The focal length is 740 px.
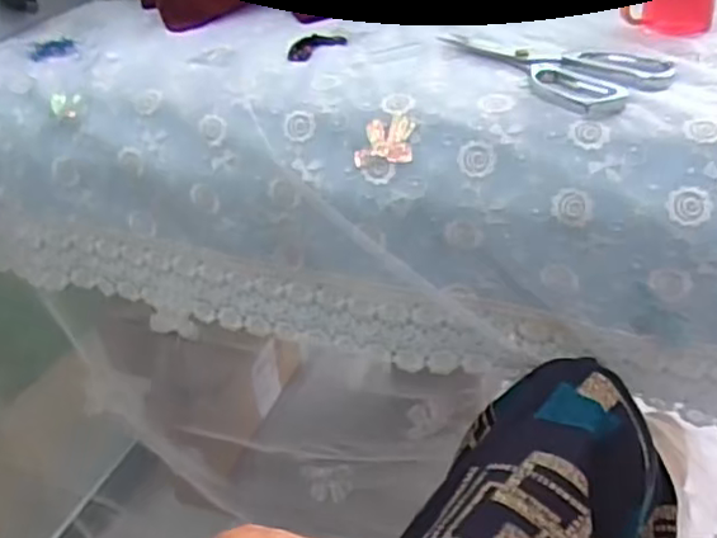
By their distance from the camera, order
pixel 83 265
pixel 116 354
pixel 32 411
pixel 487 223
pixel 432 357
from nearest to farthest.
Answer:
pixel 487 223, pixel 432 357, pixel 83 265, pixel 32 411, pixel 116 354

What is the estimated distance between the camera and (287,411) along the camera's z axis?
1270mm

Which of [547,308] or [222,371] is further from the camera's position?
[222,371]

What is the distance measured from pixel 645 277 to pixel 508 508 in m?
0.168

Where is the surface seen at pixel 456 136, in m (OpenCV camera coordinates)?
(0.064, -0.087, 0.488)

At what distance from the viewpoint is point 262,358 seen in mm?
1214

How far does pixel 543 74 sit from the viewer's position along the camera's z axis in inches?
20.41

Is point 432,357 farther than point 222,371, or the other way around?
point 222,371

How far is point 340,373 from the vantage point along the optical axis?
1.283 m

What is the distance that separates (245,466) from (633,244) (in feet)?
2.781

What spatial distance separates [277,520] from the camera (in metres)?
1.092

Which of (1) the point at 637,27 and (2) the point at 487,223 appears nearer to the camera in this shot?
(2) the point at 487,223

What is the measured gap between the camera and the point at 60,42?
2.195ft

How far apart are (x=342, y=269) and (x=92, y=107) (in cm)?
23.8

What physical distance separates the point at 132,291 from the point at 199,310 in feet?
0.241

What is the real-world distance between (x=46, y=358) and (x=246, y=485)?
0.462 metres

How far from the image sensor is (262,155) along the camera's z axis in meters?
0.523

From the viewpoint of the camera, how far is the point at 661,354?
1.584 ft

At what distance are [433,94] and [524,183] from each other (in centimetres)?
9.8

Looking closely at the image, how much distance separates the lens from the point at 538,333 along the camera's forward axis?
0.520 m

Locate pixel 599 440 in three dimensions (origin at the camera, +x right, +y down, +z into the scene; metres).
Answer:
(0.131, 0.093, 0.402)

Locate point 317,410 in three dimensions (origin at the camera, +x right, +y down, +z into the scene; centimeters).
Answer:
(-7.0, 24.3, 127.5)

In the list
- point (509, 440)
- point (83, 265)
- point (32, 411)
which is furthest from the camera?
point (32, 411)
